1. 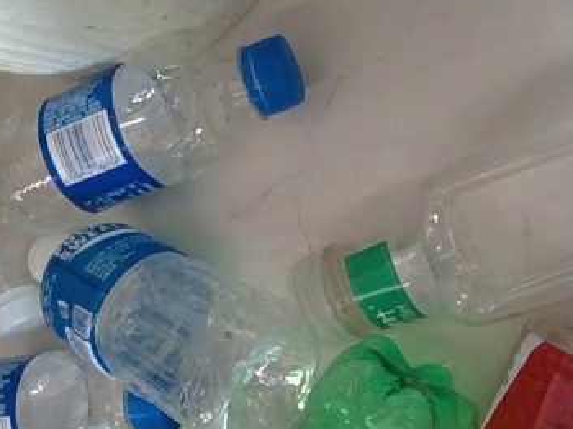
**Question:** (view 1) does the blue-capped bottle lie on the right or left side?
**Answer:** left

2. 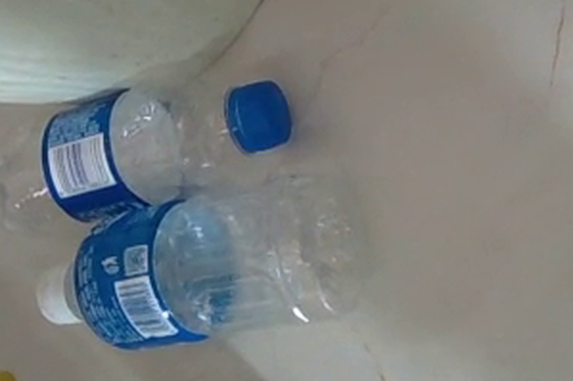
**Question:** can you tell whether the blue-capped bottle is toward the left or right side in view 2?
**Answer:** left

